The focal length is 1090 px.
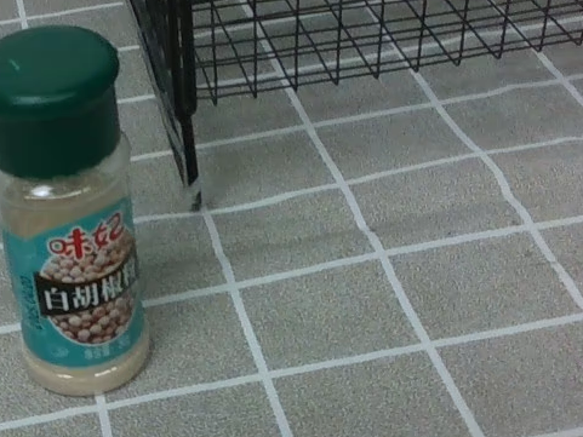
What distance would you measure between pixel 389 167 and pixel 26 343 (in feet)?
0.487

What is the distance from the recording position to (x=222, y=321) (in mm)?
332

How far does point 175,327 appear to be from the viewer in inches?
13.01

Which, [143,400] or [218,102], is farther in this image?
[218,102]

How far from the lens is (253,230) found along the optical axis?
366 mm

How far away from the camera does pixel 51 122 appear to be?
250mm

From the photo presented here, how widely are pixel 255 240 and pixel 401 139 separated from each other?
0.075 meters

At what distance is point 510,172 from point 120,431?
168 millimetres

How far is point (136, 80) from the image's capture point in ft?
1.435

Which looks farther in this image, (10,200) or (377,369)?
(377,369)

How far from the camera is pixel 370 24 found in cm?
46.7

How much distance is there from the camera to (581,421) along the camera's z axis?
1.004ft

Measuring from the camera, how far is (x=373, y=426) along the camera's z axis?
0.302 metres

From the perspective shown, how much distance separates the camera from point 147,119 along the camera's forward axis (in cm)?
41.6

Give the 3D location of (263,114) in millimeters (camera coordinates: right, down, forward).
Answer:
(-11, -39, 418)

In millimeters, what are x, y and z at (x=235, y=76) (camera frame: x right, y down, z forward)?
(-22, -56, 438)

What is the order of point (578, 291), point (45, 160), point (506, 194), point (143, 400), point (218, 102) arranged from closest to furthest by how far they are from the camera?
point (45, 160) → point (143, 400) → point (578, 291) → point (506, 194) → point (218, 102)

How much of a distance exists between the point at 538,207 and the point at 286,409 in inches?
4.73

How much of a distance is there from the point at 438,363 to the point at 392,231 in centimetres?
5.9

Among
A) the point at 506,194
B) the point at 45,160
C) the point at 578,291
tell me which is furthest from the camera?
the point at 506,194

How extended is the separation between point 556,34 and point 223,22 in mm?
131

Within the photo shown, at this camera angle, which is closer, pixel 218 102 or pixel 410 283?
pixel 410 283

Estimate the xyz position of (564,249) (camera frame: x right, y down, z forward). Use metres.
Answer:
(0.083, 0.010, 0.360)
